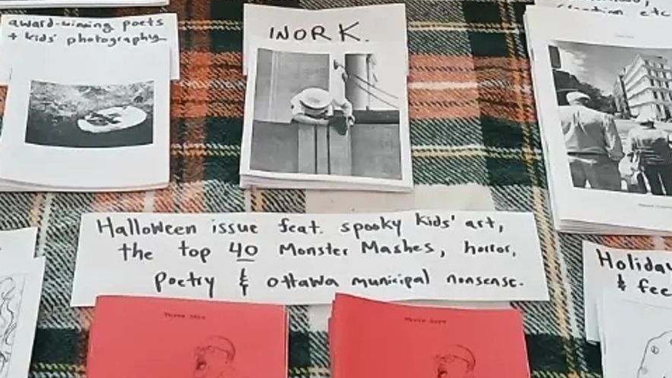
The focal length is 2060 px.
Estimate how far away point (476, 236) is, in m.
1.449
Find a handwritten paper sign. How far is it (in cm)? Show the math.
Position in the image: (311, 257)
Edges: (75, 257), (539, 257)
Size in the image = 539 - 75 = 464 px
True size ≈ 32.4 cm
Depth = focal length * true size / size in the image = 2060 * 32.4 / 464 = 143.8 cm
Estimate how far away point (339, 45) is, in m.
1.587
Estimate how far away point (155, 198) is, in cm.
147.5
